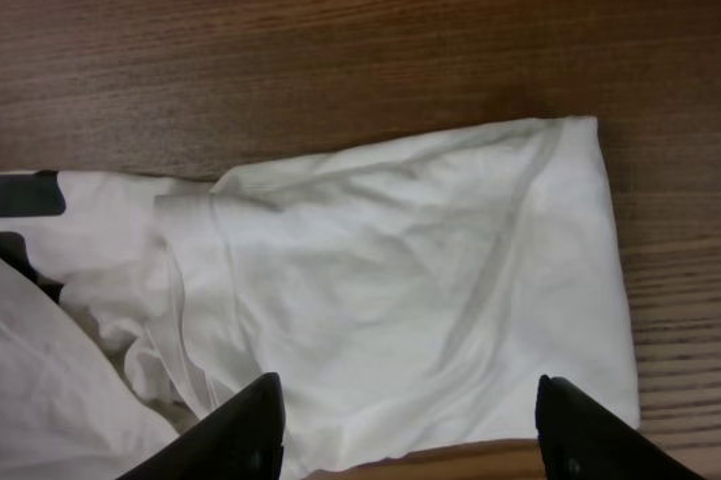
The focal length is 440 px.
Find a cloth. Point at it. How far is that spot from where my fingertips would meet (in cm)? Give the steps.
Where the fingertips would meet: pixel (418, 395), depth ~ 9.5 cm
Cloth: pixel (391, 270), depth ~ 20.5 cm
Forward = object depth - fingertip depth = 20.5 - 9.5 = 11.0 cm
Right of the fingertips ~ -1.3 cm
Down from the fingertips ~ -1.7 cm
Straight-line distance = sqrt(forward**2 + right**2 + down**2) = sqrt(11.0**2 + (-1.3)**2 + (-1.7)**2) = 11.2 cm
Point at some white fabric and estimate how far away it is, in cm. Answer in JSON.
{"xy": [74, 430], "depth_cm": 21.5}
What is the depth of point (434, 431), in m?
0.216
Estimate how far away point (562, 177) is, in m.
0.191
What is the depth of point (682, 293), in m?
0.211
